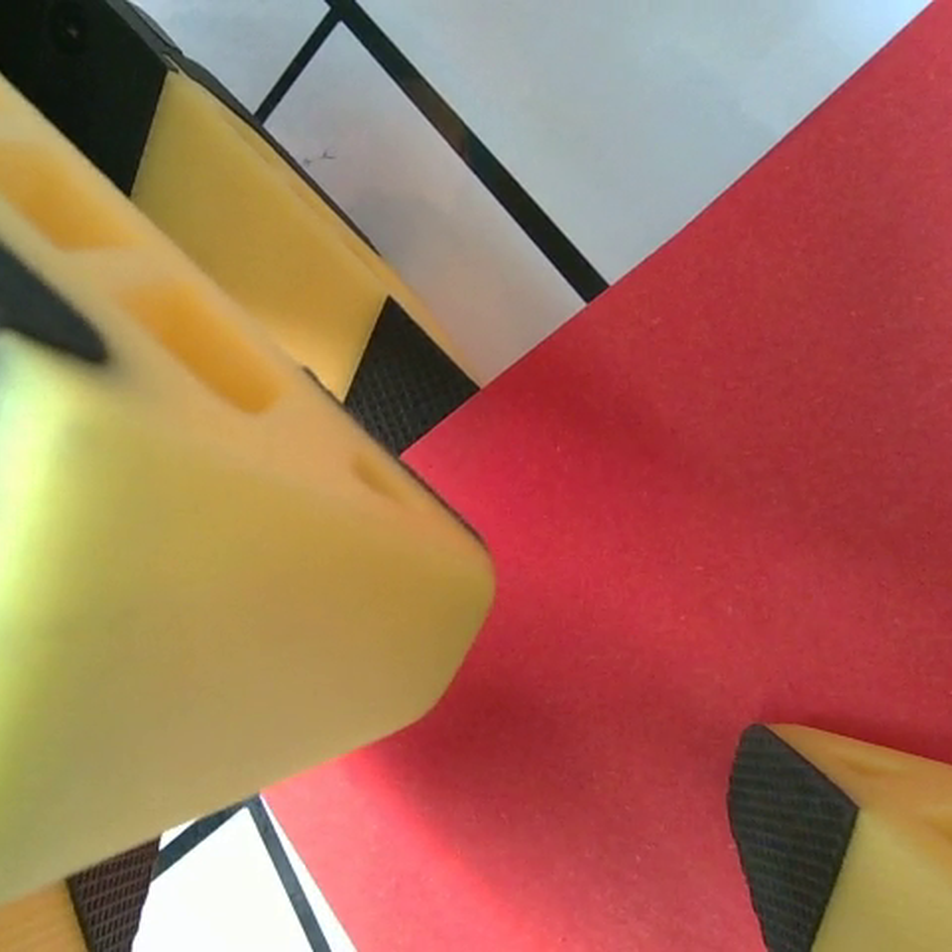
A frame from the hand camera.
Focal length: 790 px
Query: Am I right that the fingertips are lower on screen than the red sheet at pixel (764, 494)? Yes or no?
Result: Yes.
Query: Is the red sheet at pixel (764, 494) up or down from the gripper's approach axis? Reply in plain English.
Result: In gripper coordinates, pointing straight at the red sheet at pixel (764, 494) requires the gripper to move up.
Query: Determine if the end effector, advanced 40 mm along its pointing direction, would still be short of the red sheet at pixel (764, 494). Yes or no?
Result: no
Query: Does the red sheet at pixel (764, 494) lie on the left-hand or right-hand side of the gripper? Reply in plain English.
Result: With the gripper as reference, the red sheet at pixel (764, 494) sits to the right.
